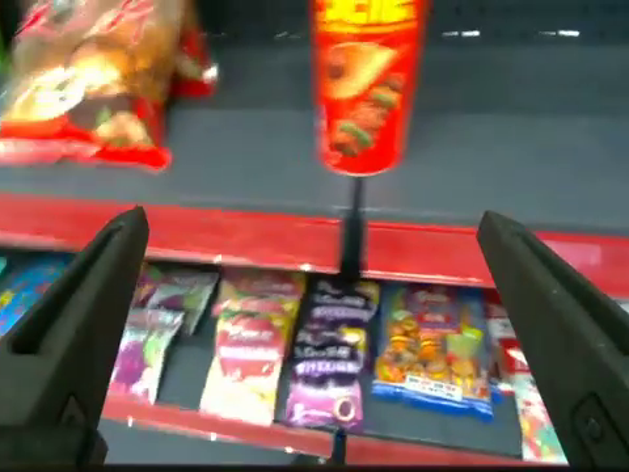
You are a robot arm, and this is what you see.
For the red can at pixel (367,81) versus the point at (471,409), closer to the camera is the red can at pixel (367,81).
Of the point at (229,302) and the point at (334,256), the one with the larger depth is the point at (229,302).
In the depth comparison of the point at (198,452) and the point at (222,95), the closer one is the point at (222,95).
